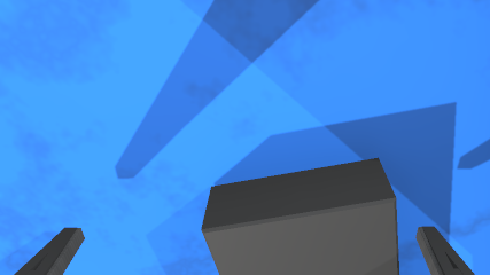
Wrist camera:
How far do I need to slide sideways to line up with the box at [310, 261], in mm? 18 millimetres to the right
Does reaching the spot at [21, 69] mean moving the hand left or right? left
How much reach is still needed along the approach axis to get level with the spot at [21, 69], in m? about 0.015 metres
